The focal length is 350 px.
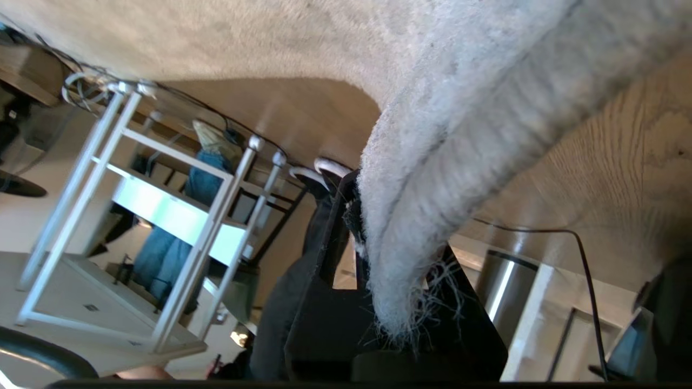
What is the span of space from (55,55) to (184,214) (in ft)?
2.18

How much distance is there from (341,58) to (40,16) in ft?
2.59

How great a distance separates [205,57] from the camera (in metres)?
0.57

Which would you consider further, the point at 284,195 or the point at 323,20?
the point at 284,195

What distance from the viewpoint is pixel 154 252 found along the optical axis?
1.40 metres

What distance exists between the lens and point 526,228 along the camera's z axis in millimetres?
819

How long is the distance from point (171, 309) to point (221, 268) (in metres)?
0.25

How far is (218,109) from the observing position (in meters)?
0.97

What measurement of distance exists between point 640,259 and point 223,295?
1167mm

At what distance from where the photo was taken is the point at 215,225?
108.1 centimetres

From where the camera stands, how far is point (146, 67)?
0.81m

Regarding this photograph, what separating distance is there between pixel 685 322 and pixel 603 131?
0.25 metres

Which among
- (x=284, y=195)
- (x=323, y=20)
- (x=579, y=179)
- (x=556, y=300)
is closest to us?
(x=323, y=20)

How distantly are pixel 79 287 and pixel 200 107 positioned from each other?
2.606 feet

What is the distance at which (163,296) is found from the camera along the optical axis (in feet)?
4.33

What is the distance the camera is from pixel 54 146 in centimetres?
153.2

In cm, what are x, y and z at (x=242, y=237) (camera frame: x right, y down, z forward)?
(-35.7, 13.3, 123.4)

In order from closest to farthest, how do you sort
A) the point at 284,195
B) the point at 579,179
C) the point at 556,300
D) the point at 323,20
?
the point at 323,20 < the point at 579,179 < the point at 556,300 < the point at 284,195

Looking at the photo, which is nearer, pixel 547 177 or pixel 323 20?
pixel 323 20

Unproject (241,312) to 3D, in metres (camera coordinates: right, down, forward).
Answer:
(-0.520, 0.573, 1.787)

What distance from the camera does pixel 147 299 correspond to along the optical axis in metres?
1.35

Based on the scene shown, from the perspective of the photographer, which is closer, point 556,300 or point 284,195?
point 556,300

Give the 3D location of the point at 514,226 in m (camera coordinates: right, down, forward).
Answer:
(0.408, 0.062, 0.835)
